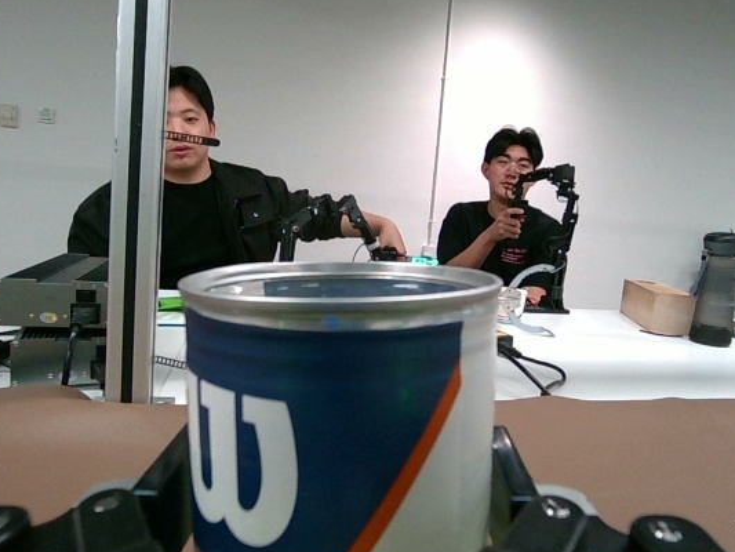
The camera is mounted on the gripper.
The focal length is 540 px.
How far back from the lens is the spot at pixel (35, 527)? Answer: About 11.2 centimeters
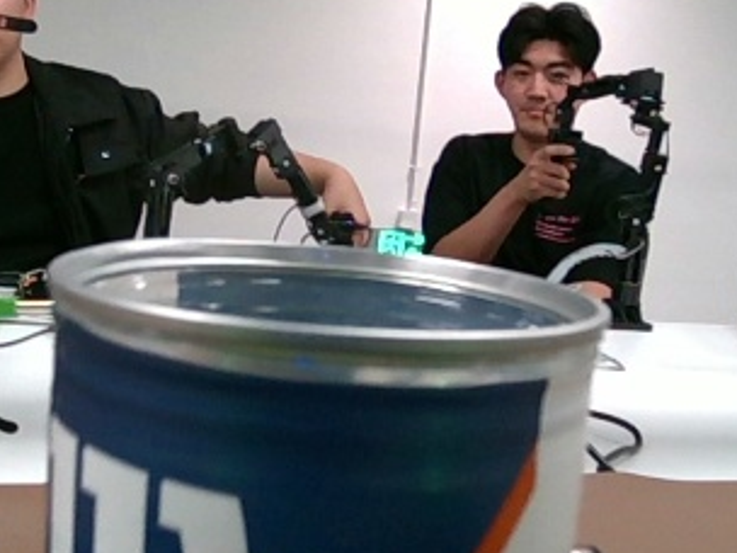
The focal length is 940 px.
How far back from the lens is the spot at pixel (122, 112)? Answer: About 143.9 centimeters
